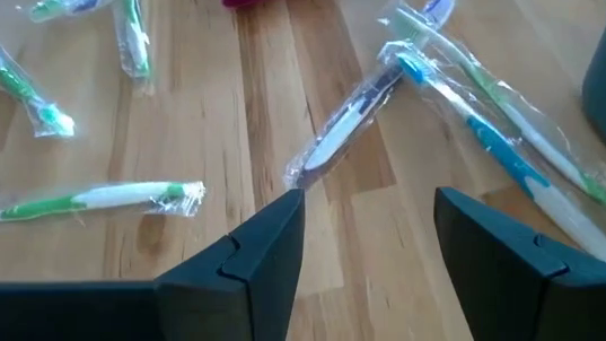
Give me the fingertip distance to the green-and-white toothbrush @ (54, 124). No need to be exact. Something like 252 mm.
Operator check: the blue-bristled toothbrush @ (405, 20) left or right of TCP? Right.
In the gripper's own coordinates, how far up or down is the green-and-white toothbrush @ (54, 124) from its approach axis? It's 24 mm down in the gripper's frame.
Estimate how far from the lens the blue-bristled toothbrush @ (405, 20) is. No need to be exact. 267 mm.
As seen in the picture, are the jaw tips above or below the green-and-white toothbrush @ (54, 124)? In the picture, the jaw tips are below the green-and-white toothbrush @ (54, 124).
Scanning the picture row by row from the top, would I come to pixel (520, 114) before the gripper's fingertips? Yes.
